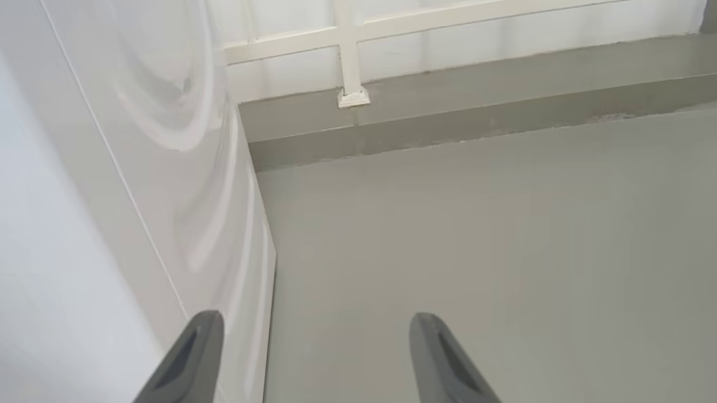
**I want to know how far the spot at pixel 124,383 is from the camera.**
In camera coordinates, the spot at pixel 124,383 has a depth of 30.2 centimetres.

**the spot at pixel 172,201 further from lens than the spot at pixel 121,185
Answer yes or no.**
Yes

**i need the depth for the spot at pixel 14,328**
The distance between the lens and the spot at pixel 14,328 is 26.6 centimetres.

**Estimate the true distance between the spot at pixel 589,150 and the spot at pixel 466,268.**
The vector from the spot at pixel 589,150 to the spot at pixel 466,268 has a length of 39.7 centimetres.

**Which is the more distant of the spot at pixel 466,268 and the spot at pixel 589,150?**
Of the spot at pixel 466,268 and the spot at pixel 589,150, the one sitting further away is the spot at pixel 589,150.

**The spot at pixel 394,107 is how far from the camera?**
Measured from the camera, the spot at pixel 394,107 is 100.3 centimetres away.

